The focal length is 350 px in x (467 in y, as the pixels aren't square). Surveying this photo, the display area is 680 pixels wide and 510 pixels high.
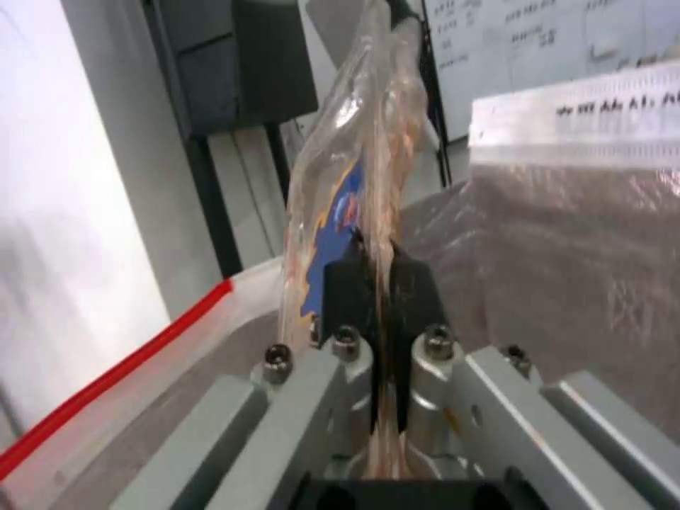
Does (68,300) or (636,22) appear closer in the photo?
(68,300)

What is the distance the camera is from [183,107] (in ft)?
2.269

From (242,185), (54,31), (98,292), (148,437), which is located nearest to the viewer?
(148,437)

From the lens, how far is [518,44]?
8.714ft

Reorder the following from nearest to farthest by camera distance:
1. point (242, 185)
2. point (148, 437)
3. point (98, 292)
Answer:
point (148, 437), point (98, 292), point (242, 185)

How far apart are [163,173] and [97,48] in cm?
20.9

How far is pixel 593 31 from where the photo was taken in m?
2.609

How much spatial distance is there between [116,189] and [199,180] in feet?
0.513

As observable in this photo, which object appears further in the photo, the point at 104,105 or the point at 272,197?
the point at 272,197

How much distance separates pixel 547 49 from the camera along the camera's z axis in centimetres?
265.7

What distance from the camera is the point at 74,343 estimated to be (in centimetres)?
81.4

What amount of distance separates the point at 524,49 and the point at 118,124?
9.530 ft

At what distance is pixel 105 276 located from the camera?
74.3 cm

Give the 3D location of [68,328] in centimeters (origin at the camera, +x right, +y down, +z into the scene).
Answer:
(-63.7, 12.8, 80.7)

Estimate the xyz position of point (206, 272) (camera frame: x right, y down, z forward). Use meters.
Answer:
(-0.338, 0.033, 0.873)

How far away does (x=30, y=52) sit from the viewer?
637 millimetres

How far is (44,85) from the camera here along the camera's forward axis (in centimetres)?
64.9

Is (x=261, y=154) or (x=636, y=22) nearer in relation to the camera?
(x=261, y=154)

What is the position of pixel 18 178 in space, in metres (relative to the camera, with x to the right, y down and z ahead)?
(-0.675, -0.120, 0.723)

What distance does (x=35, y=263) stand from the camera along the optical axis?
77.6 centimetres

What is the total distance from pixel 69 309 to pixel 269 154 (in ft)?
2.192

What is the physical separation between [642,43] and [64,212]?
360.0 cm

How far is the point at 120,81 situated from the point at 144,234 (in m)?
0.237
